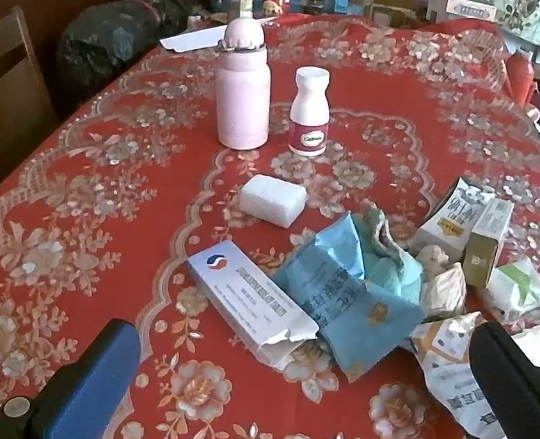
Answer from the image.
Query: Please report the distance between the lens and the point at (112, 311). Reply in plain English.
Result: The camera is 31.6 centimetres from the point at (112, 311).
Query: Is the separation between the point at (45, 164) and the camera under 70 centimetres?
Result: yes
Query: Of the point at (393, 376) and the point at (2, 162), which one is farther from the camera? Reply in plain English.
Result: That would be the point at (2, 162).
